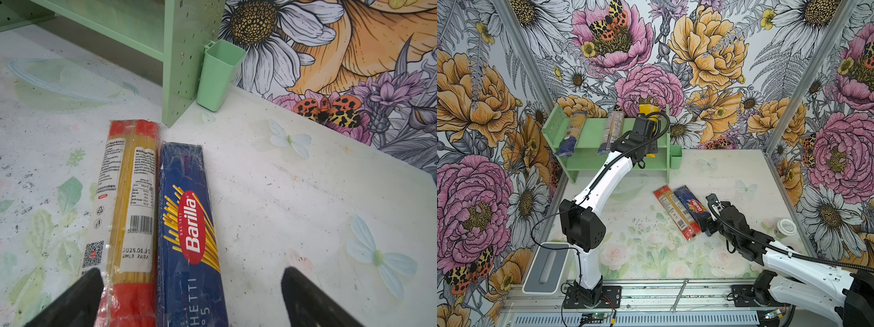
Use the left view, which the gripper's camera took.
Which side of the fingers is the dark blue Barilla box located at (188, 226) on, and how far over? The arm's lateral step to align the jaws with the dark blue Barilla box located at (188, 226) is 0.2 centimeters to the left.
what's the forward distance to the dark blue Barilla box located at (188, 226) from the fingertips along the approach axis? The dark blue Barilla box located at (188, 226) lies ahead of the gripper tips, along the gripper axis, by 10.4 centimeters.
